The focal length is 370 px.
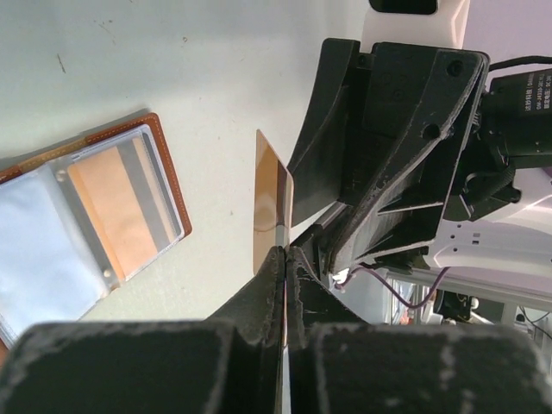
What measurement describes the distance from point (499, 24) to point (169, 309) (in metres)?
0.71

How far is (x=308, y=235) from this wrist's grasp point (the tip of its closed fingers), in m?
0.38

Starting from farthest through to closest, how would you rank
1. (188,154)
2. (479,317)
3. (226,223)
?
(479,317)
(226,223)
(188,154)

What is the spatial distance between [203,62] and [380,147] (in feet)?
0.59

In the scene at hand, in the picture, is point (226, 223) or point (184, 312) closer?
point (184, 312)

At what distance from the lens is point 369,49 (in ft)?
0.73

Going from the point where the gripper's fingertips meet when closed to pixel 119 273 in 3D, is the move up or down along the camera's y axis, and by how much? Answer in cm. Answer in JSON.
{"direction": "down", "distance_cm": 2.8}

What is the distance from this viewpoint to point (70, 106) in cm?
22.8

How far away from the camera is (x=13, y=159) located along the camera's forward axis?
0.674ft

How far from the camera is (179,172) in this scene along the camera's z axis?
0.31 m

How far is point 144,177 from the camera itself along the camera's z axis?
267 millimetres

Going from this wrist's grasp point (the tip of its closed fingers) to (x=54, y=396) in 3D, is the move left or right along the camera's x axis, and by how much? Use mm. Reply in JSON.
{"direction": "left", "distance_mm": 22}

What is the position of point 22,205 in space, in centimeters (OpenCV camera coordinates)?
(-13.4, -0.1, 20.1)

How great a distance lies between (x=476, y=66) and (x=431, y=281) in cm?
69.0

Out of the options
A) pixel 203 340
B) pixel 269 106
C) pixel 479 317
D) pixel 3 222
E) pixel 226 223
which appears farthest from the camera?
pixel 479 317

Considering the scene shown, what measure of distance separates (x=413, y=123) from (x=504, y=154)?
0.12 meters

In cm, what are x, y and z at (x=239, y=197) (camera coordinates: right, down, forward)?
(-3.7, -1.0, 38.1)

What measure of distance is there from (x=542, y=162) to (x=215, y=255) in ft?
0.92

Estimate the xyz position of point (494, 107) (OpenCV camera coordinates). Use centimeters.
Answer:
(14.6, -6.6, 24.0)

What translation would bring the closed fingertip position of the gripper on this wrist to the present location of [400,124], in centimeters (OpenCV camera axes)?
(6.7, -6.5, 6.0)

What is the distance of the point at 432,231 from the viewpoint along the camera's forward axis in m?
0.21

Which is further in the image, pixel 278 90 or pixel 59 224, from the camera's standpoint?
pixel 278 90

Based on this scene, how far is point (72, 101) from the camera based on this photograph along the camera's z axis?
229 mm

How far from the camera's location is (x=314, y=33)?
1.557ft

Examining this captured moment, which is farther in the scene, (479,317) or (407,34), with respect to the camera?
(479,317)

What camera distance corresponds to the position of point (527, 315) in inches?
38.63

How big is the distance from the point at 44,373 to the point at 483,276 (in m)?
0.94
